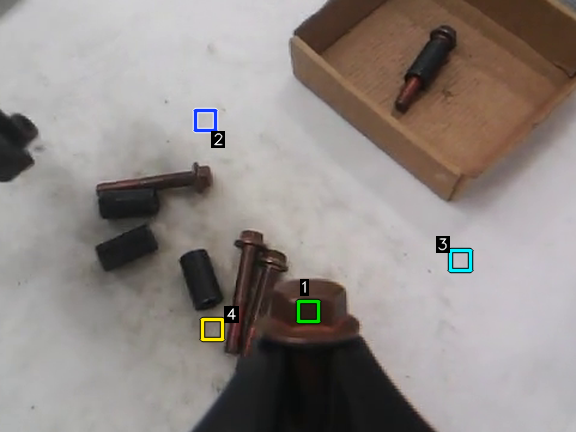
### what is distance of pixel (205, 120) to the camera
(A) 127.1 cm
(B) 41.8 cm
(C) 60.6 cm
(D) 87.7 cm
(B) 41.8 cm

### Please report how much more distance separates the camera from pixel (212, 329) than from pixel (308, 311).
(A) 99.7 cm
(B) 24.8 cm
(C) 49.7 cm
(B) 24.8 cm

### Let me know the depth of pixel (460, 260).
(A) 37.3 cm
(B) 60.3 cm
(A) 37.3 cm

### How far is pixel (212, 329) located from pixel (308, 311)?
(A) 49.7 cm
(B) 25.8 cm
(B) 25.8 cm

